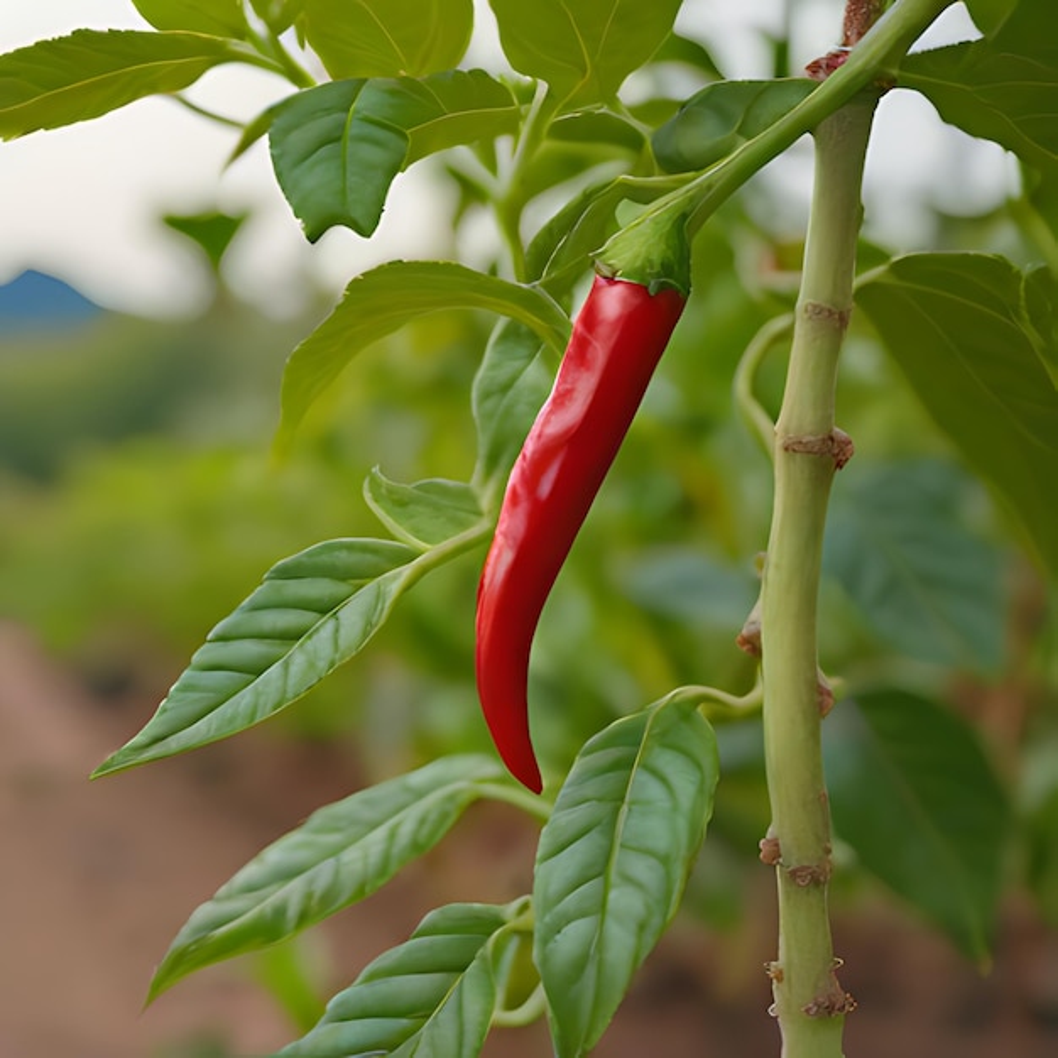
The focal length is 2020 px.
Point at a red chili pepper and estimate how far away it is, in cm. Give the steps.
Location: (563, 490)
Endpoints: (507, 764), (629, 283)
Size in pixels = √((629 − 507)² + (764 − 283)²) = 496 px
True size ≈ 9.5 cm
Distance = focal length × true size / size in pixels = 2020 × 9.5 / 496 = 38.7 cm
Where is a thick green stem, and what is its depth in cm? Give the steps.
Location: (795, 600)
Endpoints: (788, 1053), (835, 114)
Size in pixels = √((835 − 788)² + (1053 − 114)²) = 940 px
True size ≈ 18.4 cm
Distance = focal length × true size / size in pixels = 2020 × 18.4 / 940 = 39.5 cm
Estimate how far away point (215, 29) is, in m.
0.426
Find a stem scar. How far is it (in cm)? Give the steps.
Location: (823, 447)
Endpoints: (783, 441), (854, 448)
Size in pixels = √((854 − 783)² + (448 − 441)²) = 71 px
True size ≈ 1.4 cm
Distance = focal length × true size / size in pixels = 2020 × 1.4 / 71 = 39.8 cm
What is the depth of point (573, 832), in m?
0.390
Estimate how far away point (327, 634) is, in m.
0.396
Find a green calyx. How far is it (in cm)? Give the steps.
Location: (651, 250)
Endpoints: (597, 271), (688, 239)
Size in pixels = √((688 − 597)² + (271 − 239)²) = 96 px
True size ≈ 1.8 cm
Distance = focal length × true size / size in pixels = 2020 × 1.8 / 96 = 37.9 cm
